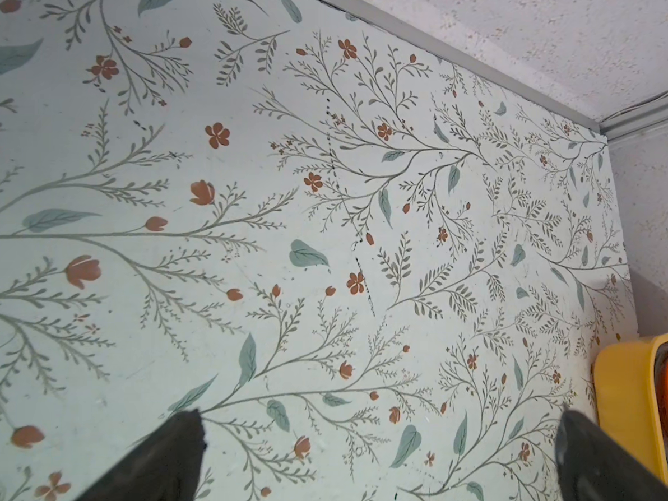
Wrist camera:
Is the surface at <523, 112> located more distant from the camera compared to the surface at <166, 41>? (Y/N) Y
What is the distance between the surface at <445, 222> and the surface at <340, 334>, measured point to point? Reply in plain English. A string stretched from the surface at <445, 222> to the surface at <340, 334> would measure 0.15m.
If I'm looking through this camera, how far away is the surface at <445, 222>? Reply in plain English. Seen from the camera, the surface at <445, 222> lies at a depth of 0.36m.
Is the surface at <162, 42> farther from the camera than the surface at <533, 38>? (Y/N) N
In this picture, how far from the camera is the surface at <402, 465>? Reply in plain English. The distance between the camera and the surface at <402, 465> comes out to 0.30m.
